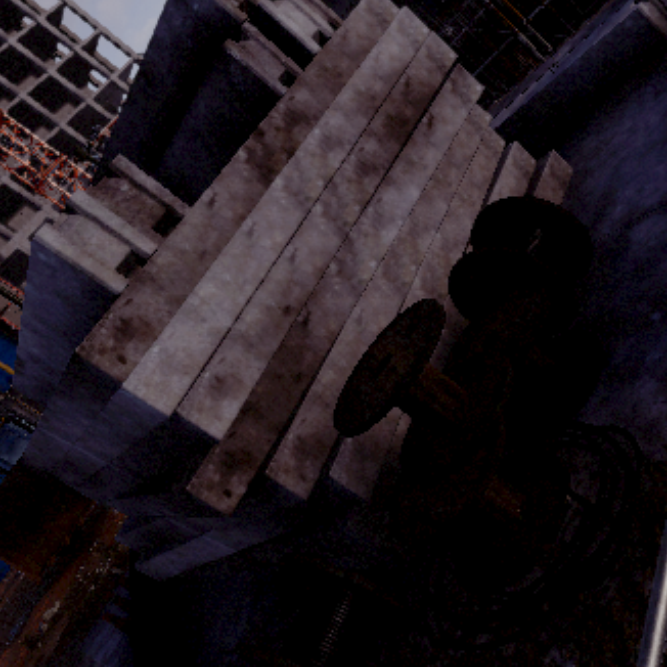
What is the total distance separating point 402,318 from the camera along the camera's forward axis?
3.79m

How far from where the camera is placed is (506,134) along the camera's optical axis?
7340 millimetres

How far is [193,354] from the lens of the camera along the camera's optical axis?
383 centimetres

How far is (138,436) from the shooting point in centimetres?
428

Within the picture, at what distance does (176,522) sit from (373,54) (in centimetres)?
406

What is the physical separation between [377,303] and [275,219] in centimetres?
89

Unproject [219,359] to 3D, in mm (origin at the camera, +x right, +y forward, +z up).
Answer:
(-638, 3871, -155)

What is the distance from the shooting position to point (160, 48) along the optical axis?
17.0 ft

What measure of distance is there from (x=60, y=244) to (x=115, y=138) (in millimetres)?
2748

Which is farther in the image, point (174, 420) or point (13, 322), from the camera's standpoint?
point (13, 322)

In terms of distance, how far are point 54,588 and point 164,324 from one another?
16.3m

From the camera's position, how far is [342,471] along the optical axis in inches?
151

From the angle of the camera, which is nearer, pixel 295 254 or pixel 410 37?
pixel 295 254

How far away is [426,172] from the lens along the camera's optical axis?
4984 mm

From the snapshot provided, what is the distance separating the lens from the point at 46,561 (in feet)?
61.5

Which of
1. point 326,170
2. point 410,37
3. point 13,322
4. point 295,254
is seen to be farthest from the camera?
point 13,322

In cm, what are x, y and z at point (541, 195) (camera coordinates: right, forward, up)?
(185, 568, 121)

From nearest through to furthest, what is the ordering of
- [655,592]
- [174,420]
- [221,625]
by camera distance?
1. [655,592]
2. [174,420]
3. [221,625]

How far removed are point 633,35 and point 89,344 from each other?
17.9 feet

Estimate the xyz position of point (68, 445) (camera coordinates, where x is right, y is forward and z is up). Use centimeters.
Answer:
(-205, 535, -89)

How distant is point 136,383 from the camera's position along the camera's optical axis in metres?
3.64

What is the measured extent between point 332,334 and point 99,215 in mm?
1539
